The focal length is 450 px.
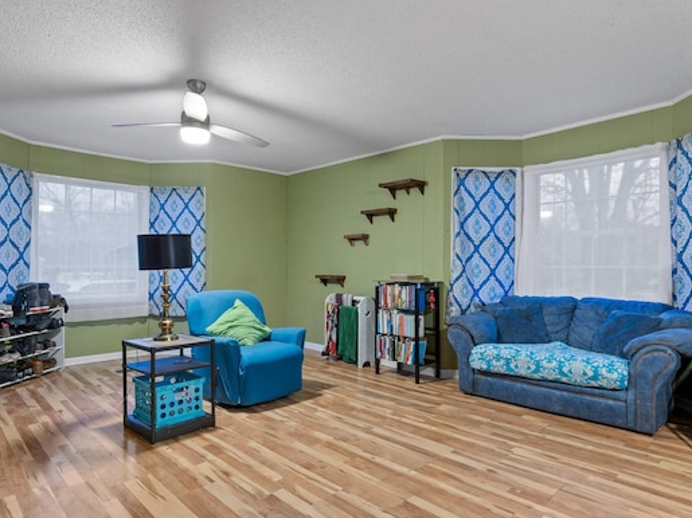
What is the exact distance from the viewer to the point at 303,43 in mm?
2876

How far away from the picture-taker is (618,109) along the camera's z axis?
407 centimetres

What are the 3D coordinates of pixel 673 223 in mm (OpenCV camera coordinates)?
(2791, -302, 3835)

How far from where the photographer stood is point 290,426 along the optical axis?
3.32 metres

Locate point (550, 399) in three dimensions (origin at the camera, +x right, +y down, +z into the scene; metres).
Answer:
(1.60, 1.10, 3.52)

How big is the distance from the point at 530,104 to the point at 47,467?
4.41 m

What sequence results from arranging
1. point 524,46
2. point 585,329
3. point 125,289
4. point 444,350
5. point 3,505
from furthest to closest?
point 125,289
point 444,350
point 585,329
point 524,46
point 3,505

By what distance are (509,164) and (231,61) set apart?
312 centimetres

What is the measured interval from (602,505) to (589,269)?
8.71 ft

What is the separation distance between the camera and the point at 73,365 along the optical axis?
529 centimetres

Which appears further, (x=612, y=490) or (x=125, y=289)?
(x=125, y=289)

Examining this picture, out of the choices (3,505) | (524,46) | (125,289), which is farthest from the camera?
(125,289)

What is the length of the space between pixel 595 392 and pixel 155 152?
17.4ft

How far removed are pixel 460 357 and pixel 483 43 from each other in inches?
101

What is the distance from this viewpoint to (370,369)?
518 cm

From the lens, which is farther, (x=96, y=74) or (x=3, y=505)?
(x=96, y=74)

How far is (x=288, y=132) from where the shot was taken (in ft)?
15.7

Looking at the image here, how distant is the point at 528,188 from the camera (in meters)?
4.80

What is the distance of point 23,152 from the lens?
5101 millimetres

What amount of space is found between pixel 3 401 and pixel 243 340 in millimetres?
2117

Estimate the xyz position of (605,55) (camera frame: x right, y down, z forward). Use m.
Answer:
(1.74, -1.37, 3.06)

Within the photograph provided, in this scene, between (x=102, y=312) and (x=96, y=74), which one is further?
(x=102, y=312)

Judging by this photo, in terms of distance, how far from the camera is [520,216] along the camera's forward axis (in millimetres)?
4838
